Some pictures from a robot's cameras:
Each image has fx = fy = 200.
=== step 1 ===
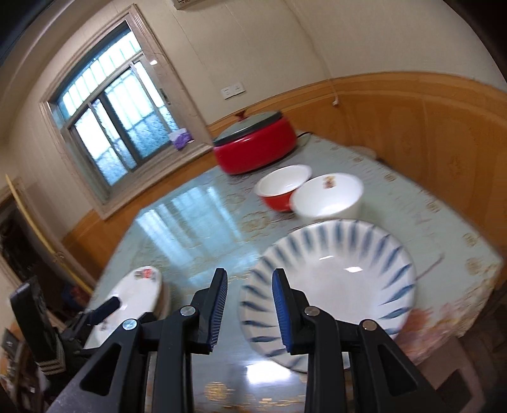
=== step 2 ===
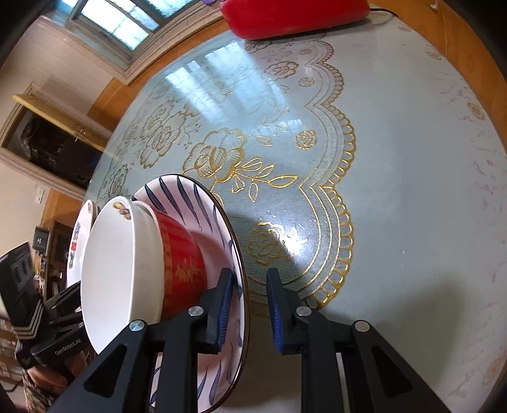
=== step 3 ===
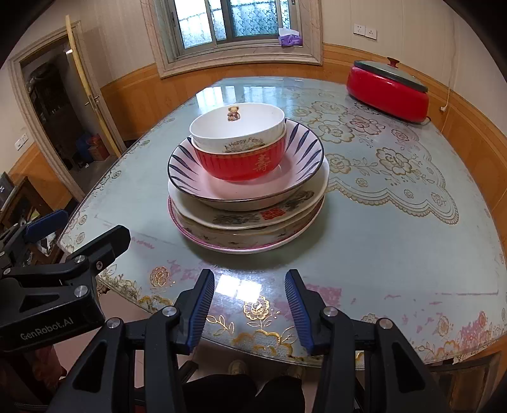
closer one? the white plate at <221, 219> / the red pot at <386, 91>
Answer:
The white plate.
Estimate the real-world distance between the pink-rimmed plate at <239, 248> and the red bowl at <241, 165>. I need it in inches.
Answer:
Approximately 3.0 in.
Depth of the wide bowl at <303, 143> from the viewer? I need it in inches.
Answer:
Roughly 8.7 in from the viewpoint.
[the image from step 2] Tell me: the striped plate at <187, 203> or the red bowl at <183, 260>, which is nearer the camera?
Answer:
The closer one is the red bowl.
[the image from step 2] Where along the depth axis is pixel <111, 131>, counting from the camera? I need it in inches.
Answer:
It's 78.3 in away.
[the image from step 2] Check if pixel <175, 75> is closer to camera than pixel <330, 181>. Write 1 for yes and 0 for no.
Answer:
0
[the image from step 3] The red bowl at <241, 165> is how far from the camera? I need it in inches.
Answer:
7.0 in.
